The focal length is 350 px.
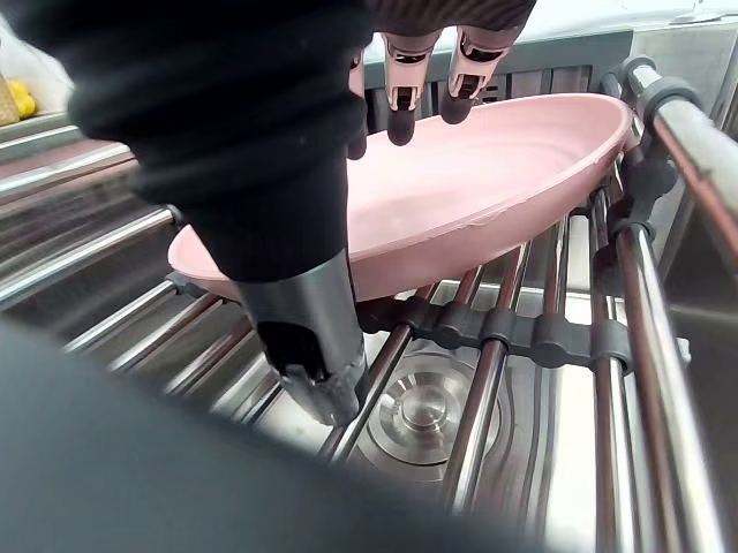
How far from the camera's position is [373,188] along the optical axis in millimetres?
279

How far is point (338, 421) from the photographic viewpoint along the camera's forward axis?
0.266 ft

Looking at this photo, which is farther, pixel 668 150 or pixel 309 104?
pixel 668 150

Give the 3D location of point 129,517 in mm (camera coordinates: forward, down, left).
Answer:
(60, 40, 40)

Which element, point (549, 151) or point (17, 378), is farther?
point (549, 151)

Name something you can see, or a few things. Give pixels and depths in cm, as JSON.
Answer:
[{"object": "metal rack", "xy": [507, 334], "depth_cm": 11.6}]

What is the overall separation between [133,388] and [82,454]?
0.020 meters

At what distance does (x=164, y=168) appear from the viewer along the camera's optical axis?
0.067 m

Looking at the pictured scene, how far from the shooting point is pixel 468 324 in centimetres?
12.3

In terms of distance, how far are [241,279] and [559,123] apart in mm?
211

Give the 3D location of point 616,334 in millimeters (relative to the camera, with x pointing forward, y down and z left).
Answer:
(100, 13, -73)

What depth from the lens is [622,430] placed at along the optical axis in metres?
0.069

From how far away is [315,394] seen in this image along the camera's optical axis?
0.253 feet

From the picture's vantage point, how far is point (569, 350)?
10.7 cm

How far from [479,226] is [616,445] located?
0.062 meters

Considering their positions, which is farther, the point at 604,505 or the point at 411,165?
the point at 411,165

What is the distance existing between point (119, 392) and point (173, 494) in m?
0.028

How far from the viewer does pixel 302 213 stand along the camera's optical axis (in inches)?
2.15
